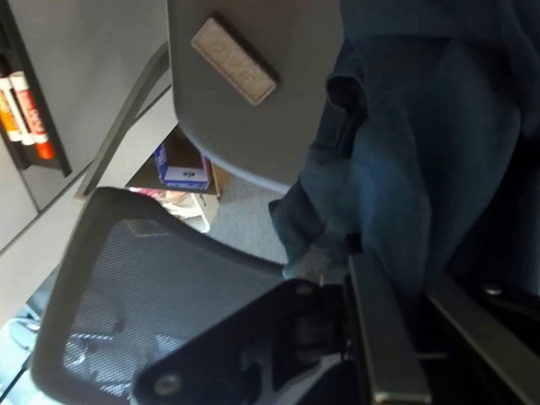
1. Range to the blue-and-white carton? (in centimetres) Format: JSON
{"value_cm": 150.2}
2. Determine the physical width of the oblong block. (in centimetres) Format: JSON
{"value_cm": 6.0}
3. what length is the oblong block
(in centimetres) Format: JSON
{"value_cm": 12.9}
